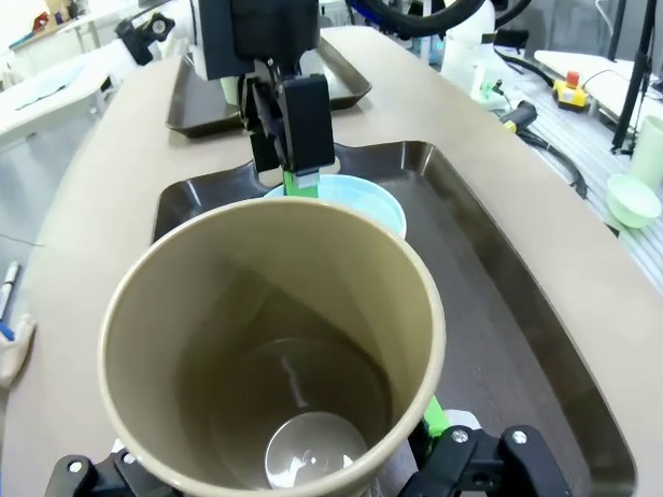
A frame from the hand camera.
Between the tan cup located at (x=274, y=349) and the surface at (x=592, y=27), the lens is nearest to the tan cup located at (x=274, y=349).
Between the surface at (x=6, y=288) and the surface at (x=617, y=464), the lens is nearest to the surface at (x=617, y=464).
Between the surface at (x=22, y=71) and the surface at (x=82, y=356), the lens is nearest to the surface at (x=82, y=356).
